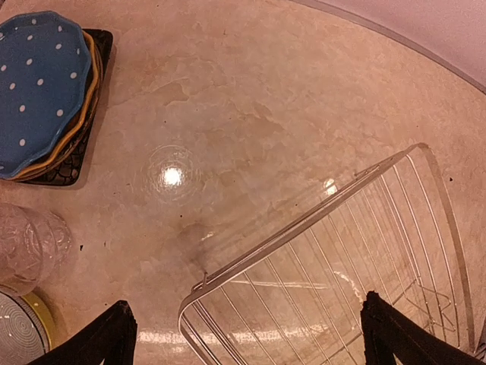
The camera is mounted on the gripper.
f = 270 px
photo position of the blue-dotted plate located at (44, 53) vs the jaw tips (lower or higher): higher
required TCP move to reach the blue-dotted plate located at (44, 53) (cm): left by 22.2, up by 12.1, forward by 19.6
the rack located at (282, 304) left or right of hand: right
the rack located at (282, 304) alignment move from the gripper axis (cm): right by 4.9, down by 18.6
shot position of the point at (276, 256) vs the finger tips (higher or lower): higher
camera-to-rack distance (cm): 31.1
